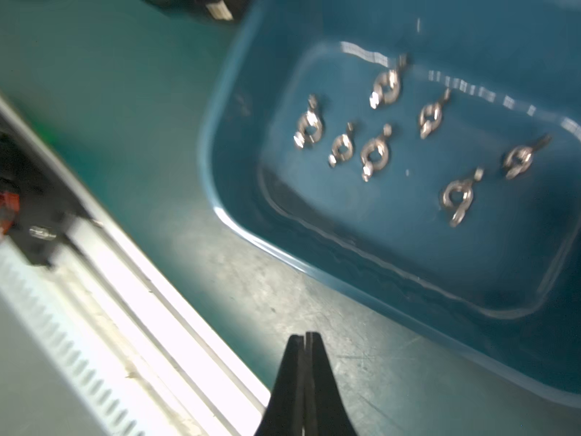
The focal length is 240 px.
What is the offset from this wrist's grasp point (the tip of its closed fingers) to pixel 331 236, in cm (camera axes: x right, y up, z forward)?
(2.8, 3.7, 9.5)

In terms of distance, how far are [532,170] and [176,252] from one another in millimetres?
277

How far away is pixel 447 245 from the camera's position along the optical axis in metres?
0.18

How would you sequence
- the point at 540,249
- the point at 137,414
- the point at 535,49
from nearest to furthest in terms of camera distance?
the point at 535,49 → the point at 540,249 → the point at 137,414

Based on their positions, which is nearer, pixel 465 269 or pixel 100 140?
pixel 465 269

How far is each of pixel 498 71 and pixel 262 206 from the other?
0.18 metres

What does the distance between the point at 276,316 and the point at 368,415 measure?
93mm

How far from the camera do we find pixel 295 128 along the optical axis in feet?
0.65

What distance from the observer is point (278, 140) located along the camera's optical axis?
20.0cm

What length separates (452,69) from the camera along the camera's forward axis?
17.9 centimetres

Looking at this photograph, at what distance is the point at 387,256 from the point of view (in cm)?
18.4

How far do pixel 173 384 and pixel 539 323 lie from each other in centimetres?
27.2

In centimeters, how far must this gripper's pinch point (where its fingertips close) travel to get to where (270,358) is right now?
11.3

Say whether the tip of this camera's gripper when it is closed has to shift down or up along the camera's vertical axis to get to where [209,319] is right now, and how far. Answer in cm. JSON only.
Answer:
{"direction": "down", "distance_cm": 2.8}

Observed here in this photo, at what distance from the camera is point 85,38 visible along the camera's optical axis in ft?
0.77

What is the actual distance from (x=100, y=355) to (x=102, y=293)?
0.05 m

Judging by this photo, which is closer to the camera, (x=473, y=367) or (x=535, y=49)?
(x=535, y=49)

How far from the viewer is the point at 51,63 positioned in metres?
0.24

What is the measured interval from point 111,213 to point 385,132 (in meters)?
0.24

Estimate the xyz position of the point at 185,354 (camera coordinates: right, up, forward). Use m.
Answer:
(-0.088, -0.106, 0.202)

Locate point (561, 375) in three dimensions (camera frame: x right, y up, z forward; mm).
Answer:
(144, -78, 132)

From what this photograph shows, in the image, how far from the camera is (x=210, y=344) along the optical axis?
19.9 cm

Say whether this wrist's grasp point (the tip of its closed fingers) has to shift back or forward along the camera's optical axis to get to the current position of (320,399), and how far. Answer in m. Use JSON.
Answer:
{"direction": "back", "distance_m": 0.035}

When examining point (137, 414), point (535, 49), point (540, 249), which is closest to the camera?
point (535, 49)

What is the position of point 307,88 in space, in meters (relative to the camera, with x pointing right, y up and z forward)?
(0.014, 0.099, 0.199)

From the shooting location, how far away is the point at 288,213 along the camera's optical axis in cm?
19.6

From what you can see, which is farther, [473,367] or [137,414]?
[137,414]
